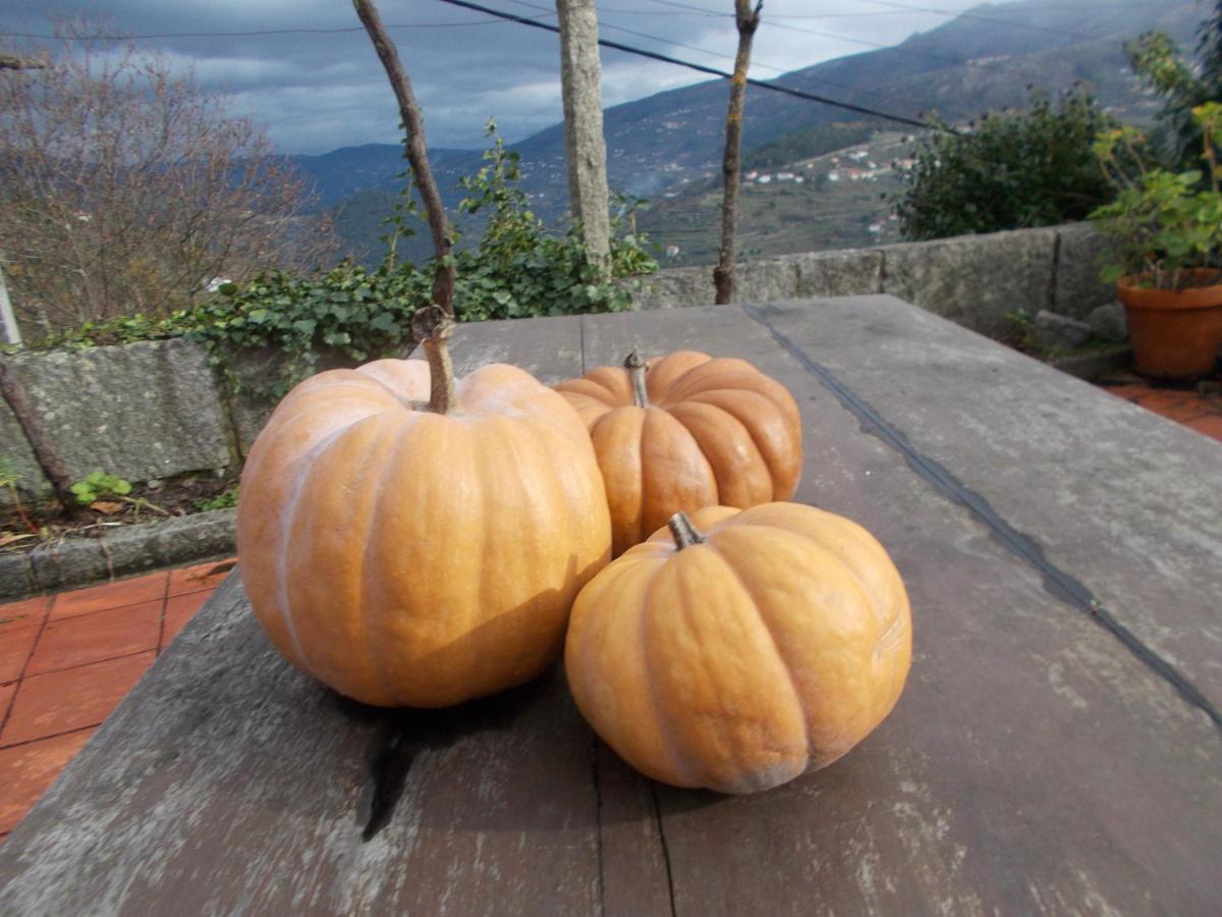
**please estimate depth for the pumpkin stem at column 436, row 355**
82.7 cm

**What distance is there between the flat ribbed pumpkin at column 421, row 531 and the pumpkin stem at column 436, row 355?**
14.0 cm

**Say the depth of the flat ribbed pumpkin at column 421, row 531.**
79.3 cm

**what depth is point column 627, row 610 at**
77.4 cm

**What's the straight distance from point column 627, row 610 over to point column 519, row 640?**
9.8 cm

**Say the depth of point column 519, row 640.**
81.7 cm

